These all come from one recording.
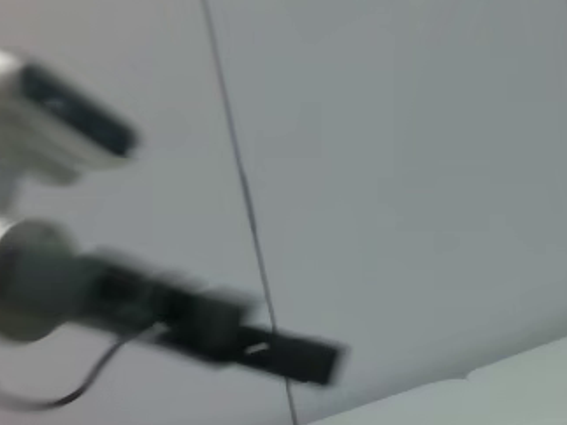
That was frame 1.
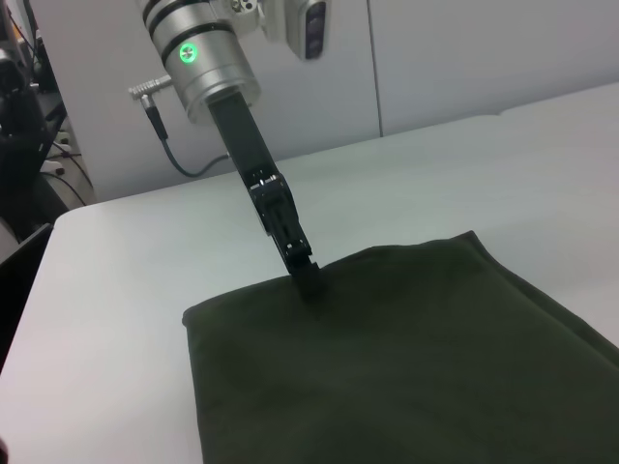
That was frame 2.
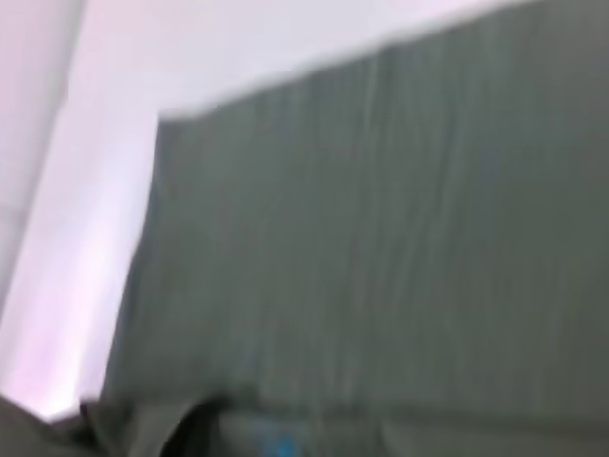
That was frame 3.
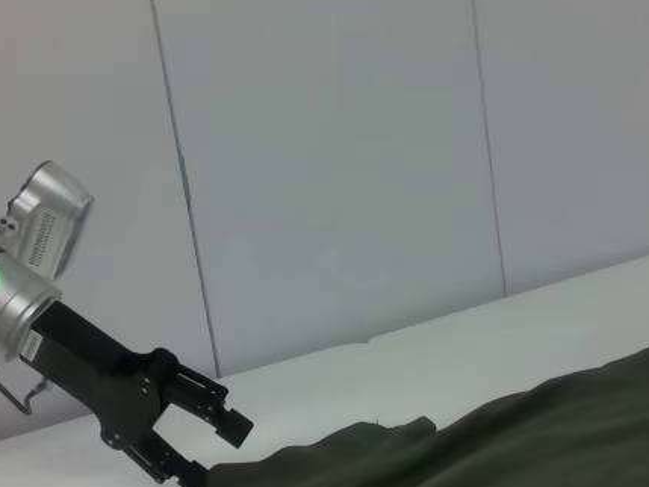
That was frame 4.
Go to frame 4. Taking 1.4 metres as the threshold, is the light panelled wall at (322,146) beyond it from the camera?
Nope.

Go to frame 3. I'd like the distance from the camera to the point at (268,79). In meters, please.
Roughly 0.544 metres.

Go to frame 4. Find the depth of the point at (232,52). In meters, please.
Roughly 0.934 metres.

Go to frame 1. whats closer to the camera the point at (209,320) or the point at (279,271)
The point at (209,320).

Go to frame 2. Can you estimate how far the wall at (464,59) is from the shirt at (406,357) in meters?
Roughly 0.576 metres.

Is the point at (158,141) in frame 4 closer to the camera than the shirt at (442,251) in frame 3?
Nope.

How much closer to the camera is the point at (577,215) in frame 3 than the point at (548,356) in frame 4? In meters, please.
0.515 metres.

